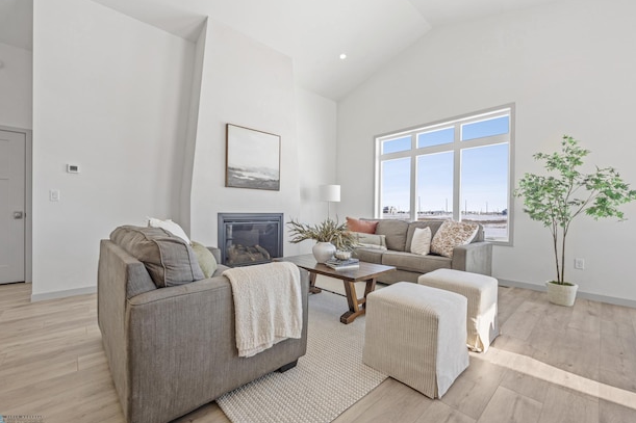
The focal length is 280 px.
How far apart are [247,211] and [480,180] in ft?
11.1

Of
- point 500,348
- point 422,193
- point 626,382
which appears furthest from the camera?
point 422,193

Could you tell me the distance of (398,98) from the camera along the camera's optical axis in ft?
15.9

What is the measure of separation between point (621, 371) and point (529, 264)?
198cm

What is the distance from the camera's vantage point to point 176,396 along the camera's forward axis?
3.91 ft

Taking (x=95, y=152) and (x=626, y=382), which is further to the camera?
(x=95, y=152)

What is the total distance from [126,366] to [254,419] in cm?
61

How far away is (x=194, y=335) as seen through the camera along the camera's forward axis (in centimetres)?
123

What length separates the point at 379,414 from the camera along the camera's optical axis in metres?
1.34

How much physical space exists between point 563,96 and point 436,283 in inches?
117

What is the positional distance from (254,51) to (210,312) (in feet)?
12.7

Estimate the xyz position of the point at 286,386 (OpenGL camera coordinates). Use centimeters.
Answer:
(-17, -95, -153)

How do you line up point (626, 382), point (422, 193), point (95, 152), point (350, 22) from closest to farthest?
point (626, 382), point (95, 152), point (350, 22), point (422, 193)

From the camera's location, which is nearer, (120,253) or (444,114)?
(120,253)

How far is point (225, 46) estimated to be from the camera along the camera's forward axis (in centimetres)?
365

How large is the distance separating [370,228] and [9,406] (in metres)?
3.78

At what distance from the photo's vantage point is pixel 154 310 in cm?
111

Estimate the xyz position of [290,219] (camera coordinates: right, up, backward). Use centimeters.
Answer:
(-43, -13, -446)

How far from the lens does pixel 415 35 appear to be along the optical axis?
4.48 m

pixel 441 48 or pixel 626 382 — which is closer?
pixel 626 382

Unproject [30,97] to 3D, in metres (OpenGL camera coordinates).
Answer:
(-3.64, 1.45, -3.49)

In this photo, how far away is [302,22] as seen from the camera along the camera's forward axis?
3.84 m

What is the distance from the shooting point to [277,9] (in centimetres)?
358
